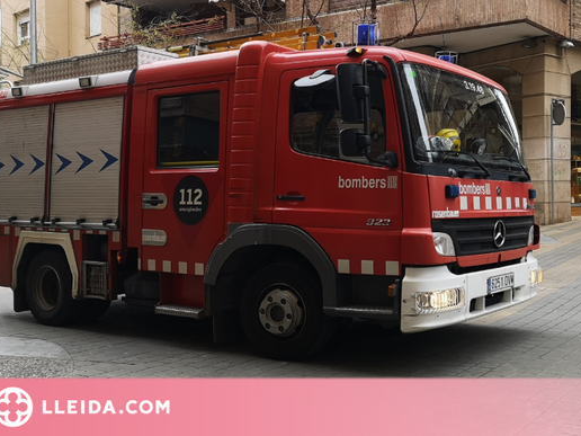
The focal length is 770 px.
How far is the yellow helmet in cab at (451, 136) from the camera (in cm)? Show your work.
Edges: (439, 130), (459, 150)
Real size ≈ 22.9 cm
Apparent size = √((459 − 439)² + (150 − 130)²) = 28 px
Distance from the camera = focal length × real size / apparent size = 770 × 22.9 / 28 = 629.8 cm
